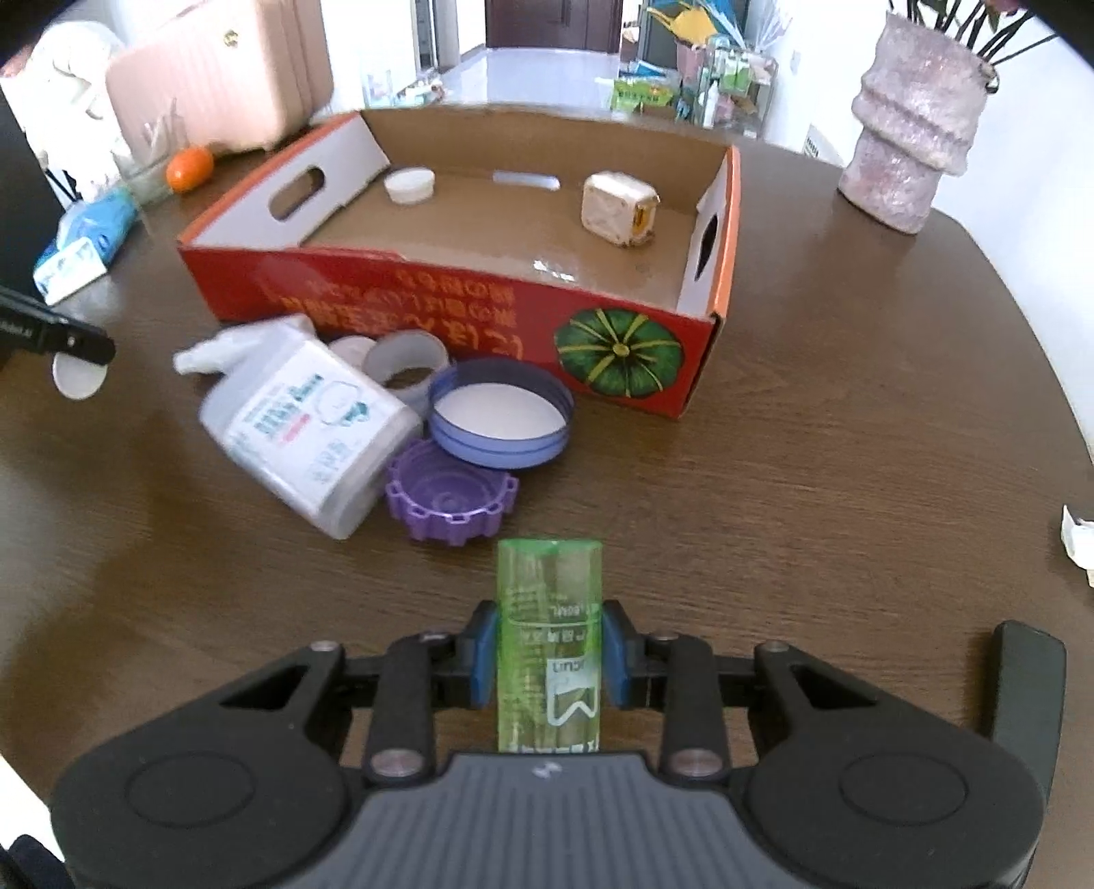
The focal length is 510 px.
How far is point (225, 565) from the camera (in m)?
0.21
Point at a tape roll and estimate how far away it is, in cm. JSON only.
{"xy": [407, 355], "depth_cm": 25.7}
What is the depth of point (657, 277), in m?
0.31
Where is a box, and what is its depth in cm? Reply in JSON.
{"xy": [438, 301], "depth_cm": 22.8}
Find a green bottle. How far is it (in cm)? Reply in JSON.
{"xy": [551, 643], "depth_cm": 12.8}
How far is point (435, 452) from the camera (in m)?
0.21
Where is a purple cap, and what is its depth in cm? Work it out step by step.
Position in the image: (452, 499)
Edges: (387, 475), (501, 523)
Apparent span = sqrt((501 - 387)**2 + (523 - 475)**2) = 124 px
Physical span ~ 5.2 cm
Distance = focal length * physical span / apparent span = 510 * 5.2 / 124 = 21.4 cm
